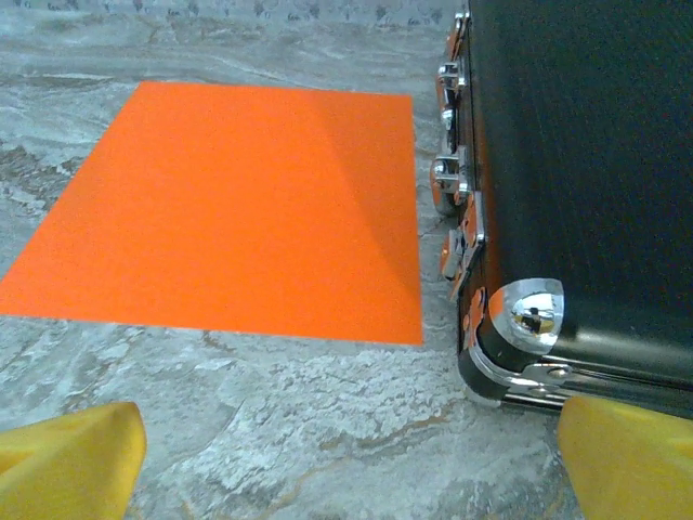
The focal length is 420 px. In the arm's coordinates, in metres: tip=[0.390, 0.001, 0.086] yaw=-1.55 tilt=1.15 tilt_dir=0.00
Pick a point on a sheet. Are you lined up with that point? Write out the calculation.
Sheet: pixel (233, 211)
Going straight down, the gripper lands at: (348, 493)
Offset right in the picture ≈ -0.059 m
Offset up in the picture ≈ 0.135 m
Picture right, in the arm's axes = (cos(yaw), sin(yaw)) = (cos(-1.55), sin(-1.55)) = (0.021, -1.000)
Picture up, in the arm's axes = (-sin(yaw), cos(yaw)) = (1.000, 0.021)
Move = offset right · picture right + offset up · picture up = -0.059 · (0.021, -1.000) + 0.135 · (1.000, 0.021) = (0.134, 0.062) m
Goal = tip + move = (0.390, 0.001) + (0.134, 0.062) = (0.524, 0.063) m
Length of the move = √(0.134² + 0.062²) = 0.148 m
Lined up (within 0.02 m)? 0.148 ≥ 0.02, so no
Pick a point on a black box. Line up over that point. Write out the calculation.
Black box: pixel (585, 163)
Going straight down, the gripper lands at: (348, 493)
Offset right in the picture ≈ 0.087 m
Offset up in the picture ≈ 0.091 m
Picture right, in the arm's axes = (cos(yaw), sin(yaw)) = (cos(-1.55), sin(-1.55)) = (0.021, -1.000)
Picture up, in the arm's axes = (-sin(yaw), cos(yaw)) = (1.000, 0.021)
Move = offset right · picture right + offset up · picture up = 0.087 · (0.021, -1.000) + 0.091 · (1.000, 0.021) = (0.093, -0.085) m
Goal = tip + move = (0.390, 0.001) + (0.093, -0.085) = (0.483, -0.084) m
Length of the move = √(0.093² + (-0.085)²) = 0.126 m
Lined up before moving (within 0.02 m)? 0.126 ≥ 0.02, so no
